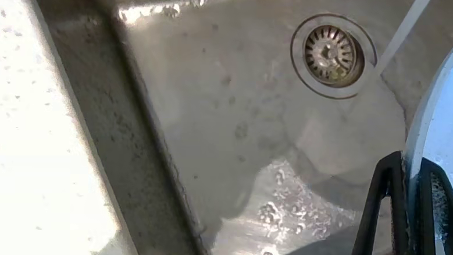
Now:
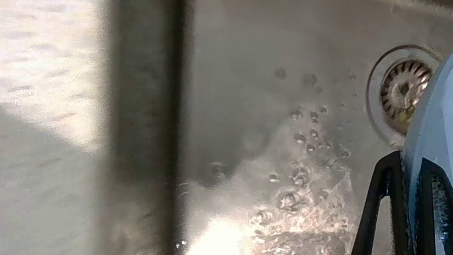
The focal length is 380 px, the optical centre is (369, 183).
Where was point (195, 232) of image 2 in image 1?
[206, 219]
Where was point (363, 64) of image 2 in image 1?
[281, 46]
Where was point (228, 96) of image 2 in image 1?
[189, 112]
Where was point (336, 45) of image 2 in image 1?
[254, 41]
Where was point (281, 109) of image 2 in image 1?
[232, 105]
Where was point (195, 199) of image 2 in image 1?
[196, 195]
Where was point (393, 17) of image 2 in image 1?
[290, 0]
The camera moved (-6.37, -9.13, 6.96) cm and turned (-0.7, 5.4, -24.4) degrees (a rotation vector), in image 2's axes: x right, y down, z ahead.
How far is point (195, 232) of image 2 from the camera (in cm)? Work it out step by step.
In image 1: (206, 219)
Lens distortion: small
With the camera's turn undone = (206, 219) rotated by (0.7, -5.4, 24.4) degrees = (163, 134)
Disparity in y = 134 - 232 = -98 px
Pixels from centre = 134 - 183 = -49 px
Depth = (focal length * move down - pixels from centre * move ahead) / disparity = (380 * (-9.13) - (-49) * 6.96) / (-98) = (-3469.4 - (-341.04)) / (-98) = -3128.36 / (-98) = 31.9 cm
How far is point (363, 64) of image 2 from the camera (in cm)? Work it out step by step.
In image 1: (281, 46)
Lens distortion: small
With the camera's turn undone = (281, 46) rotated by (0.7, -5.4, 24.4) degrees = (311, 6)
Disparity in y = 6 - 64 = -58 px
Pixels from centre = 6 - 183 = -177 px
Depth = (focal length * move down - pixels from centre * move ahead) / disparity = (380 * (-9.13) - (-177) * 6.96) / (-58) = (-3469.4 - (-1231.92)) / (-58) = -2237.48 / (-58) = 38.6 cm
